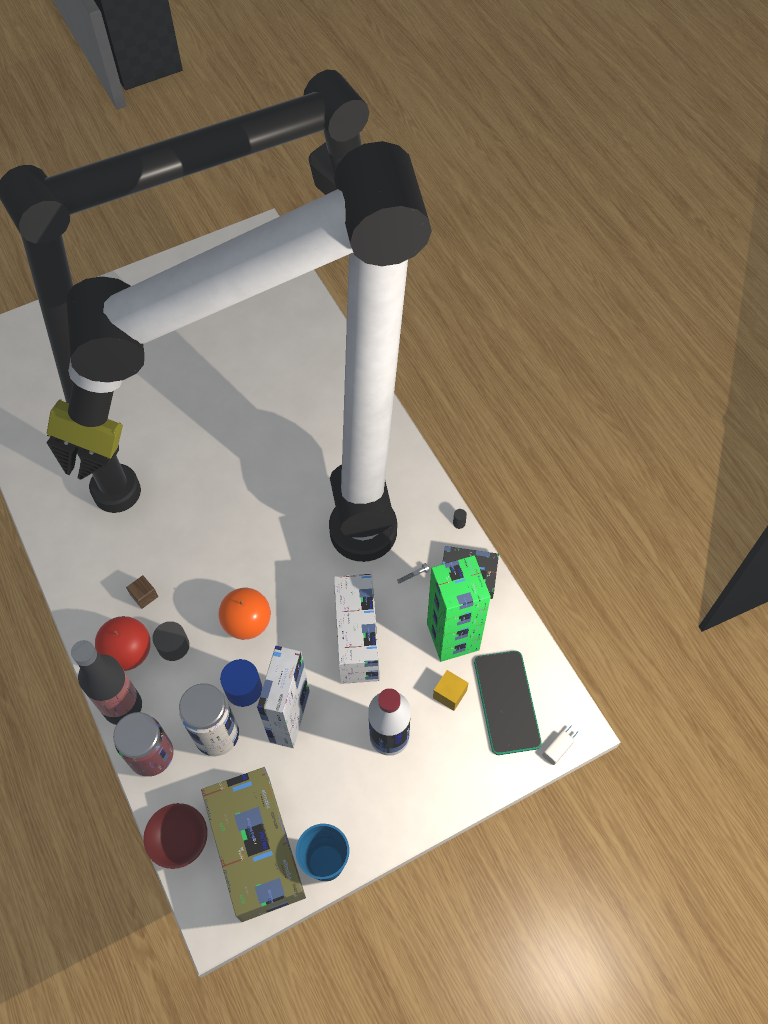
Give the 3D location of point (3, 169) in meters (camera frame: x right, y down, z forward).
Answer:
(-1.076, -0.968, 2.952)

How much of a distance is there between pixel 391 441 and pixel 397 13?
205.6cm

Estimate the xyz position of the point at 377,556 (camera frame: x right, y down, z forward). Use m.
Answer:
(-0.010, 0.071, 1.673)

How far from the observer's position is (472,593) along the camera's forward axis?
143.0cm

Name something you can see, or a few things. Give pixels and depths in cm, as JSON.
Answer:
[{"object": "box", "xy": [252, 845], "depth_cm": 141.1}]

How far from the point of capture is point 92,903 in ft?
6.622

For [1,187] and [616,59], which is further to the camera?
[616,59]

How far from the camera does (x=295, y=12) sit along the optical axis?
326.7 cm

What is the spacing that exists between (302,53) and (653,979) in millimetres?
2685

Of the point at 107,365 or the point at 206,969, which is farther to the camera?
the point at 206,969

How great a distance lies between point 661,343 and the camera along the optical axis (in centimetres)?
264.8

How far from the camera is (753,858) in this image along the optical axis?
6.728 ft

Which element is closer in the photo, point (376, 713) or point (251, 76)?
point (376, 713)

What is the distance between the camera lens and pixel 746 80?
310.8 centimetres

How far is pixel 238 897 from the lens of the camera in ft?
4.526

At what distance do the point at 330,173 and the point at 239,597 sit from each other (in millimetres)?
628

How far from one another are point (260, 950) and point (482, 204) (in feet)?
6.463

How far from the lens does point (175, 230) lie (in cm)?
283.9
